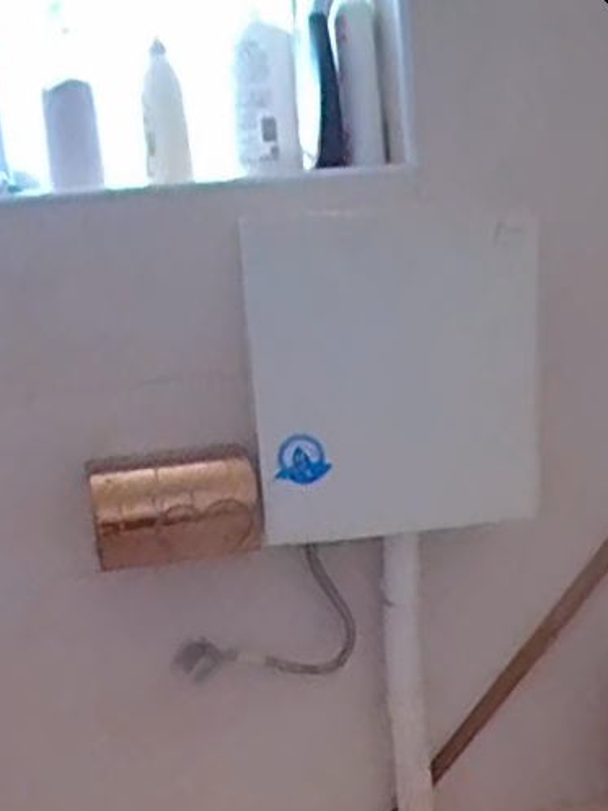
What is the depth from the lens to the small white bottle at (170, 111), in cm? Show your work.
Opposite edges: (158, 38), (170, 184)
Real size parallel to the image plane ≈ 20.0 cm
Size in the image = sqrt((170 - 158)^2 + (184 - 38)^2) = 146 px
Focal length ≈ 1020 px
Depth = focal length * real size / size in the image = 1020 * 20.0 / 146 = 139.7 cm
